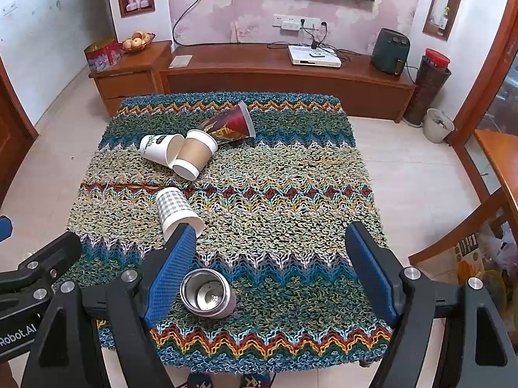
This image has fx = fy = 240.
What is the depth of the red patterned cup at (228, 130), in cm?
51.9
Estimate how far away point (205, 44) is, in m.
1.610
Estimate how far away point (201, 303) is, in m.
0.305
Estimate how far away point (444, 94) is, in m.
1.605
